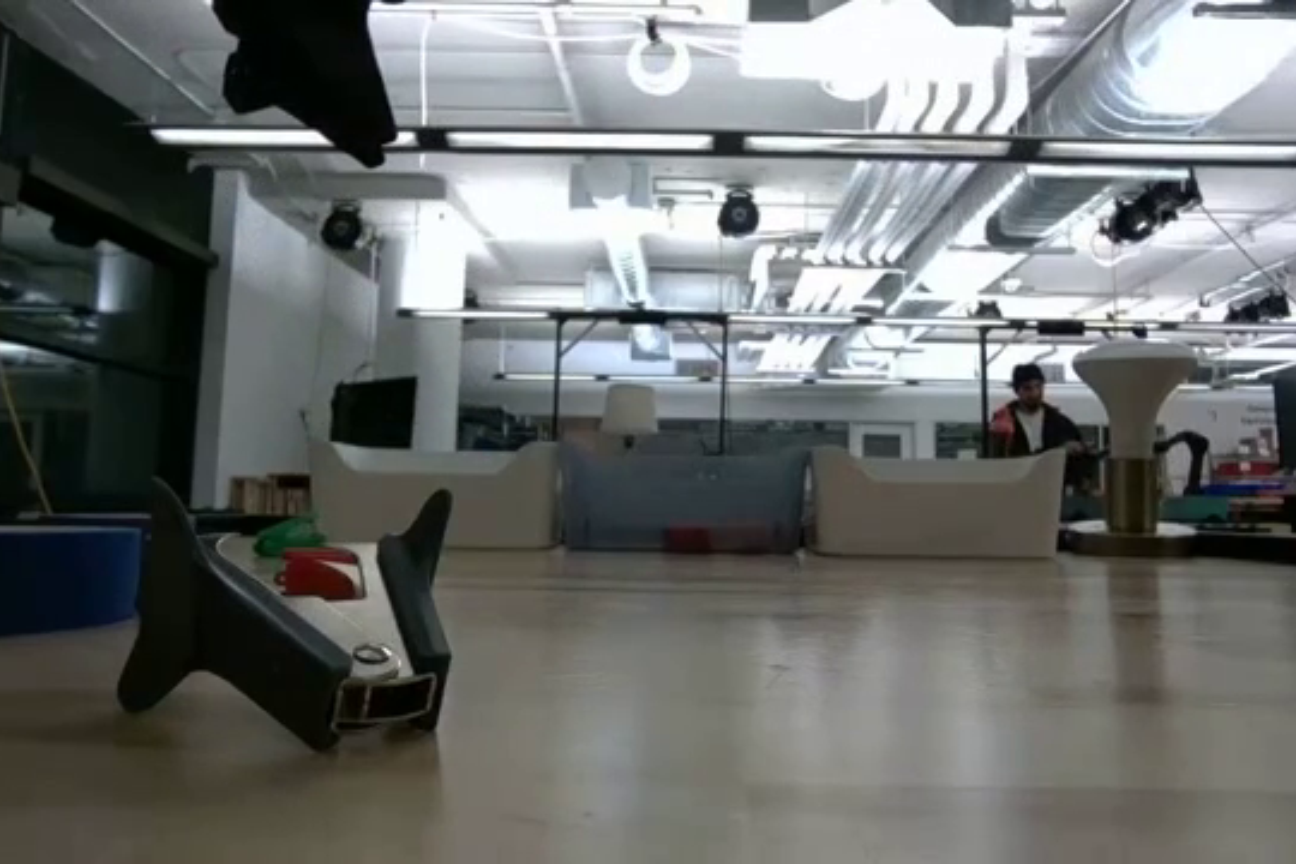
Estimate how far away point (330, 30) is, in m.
0.391
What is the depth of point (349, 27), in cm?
39.6
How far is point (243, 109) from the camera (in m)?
0.460
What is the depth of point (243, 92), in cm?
44.7
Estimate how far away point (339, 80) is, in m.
0.392
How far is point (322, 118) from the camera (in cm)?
42.6
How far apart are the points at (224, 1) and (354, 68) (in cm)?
7.8
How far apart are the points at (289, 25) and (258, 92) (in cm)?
7.7
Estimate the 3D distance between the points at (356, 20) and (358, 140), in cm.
6.2
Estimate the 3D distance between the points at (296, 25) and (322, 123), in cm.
5.8
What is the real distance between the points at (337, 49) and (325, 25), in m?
0.012
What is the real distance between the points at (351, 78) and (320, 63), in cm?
1.5
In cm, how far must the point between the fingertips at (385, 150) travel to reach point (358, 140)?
1.9
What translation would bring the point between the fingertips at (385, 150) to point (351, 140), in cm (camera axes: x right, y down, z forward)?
-2.0, -0.7, 0.4
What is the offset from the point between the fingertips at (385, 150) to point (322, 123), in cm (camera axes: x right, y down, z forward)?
-3.4, -1.4, 0.0
